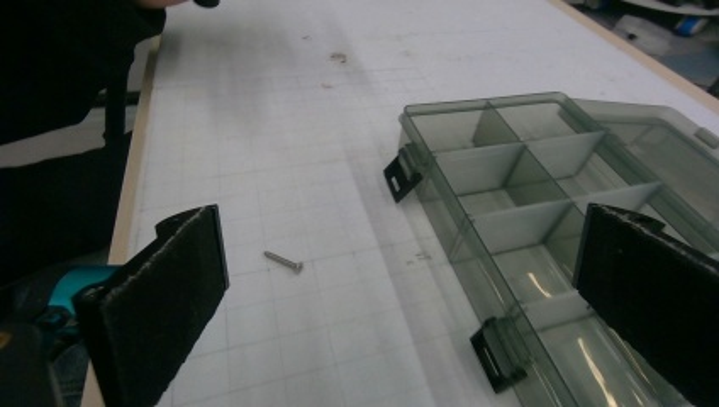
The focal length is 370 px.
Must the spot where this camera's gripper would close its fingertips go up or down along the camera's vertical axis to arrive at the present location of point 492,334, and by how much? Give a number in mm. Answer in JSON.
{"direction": "down", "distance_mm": 51}

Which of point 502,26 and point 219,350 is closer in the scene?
point 219,350

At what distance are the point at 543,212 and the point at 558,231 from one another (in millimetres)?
24

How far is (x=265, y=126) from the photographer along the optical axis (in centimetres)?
28.9

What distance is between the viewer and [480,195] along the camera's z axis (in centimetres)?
25.3

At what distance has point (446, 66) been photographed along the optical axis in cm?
37.2

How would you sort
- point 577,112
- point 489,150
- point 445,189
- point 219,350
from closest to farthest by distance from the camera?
point 219,350 → point 445,189 → point 489,150 → point 577,112

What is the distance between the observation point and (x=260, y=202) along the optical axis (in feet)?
0.78

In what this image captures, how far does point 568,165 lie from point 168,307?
26.7 centimetres

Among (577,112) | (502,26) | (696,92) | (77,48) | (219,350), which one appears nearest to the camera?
(219,350)

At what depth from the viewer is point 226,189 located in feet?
0.79

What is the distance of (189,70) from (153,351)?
1.098 ft

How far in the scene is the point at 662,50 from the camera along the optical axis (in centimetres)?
191.2

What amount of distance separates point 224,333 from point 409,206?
5.22 inches

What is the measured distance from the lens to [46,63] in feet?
1.01

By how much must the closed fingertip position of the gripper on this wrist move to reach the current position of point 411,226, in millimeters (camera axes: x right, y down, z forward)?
(24, 8, 119)

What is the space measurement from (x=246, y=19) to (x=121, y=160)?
20.6 centimetres

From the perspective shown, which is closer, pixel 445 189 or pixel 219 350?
pixel 219 350

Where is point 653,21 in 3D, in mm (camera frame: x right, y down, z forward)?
(1706, -1053, 2120)

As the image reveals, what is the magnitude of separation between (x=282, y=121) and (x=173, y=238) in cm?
23.9

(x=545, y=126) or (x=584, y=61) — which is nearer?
(x=545, y=126)

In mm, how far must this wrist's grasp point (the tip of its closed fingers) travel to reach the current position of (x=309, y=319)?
97

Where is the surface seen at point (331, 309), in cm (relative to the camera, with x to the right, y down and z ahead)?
(-1.4, 5.5, 19.1)

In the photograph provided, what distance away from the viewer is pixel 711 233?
19.0 cm

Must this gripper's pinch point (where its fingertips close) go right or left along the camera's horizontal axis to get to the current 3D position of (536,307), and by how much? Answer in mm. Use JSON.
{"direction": "right", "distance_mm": 67}

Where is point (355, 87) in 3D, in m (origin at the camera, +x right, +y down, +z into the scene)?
(-0.003, -0.105, 0.335)

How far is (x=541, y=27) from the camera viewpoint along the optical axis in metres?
0.46
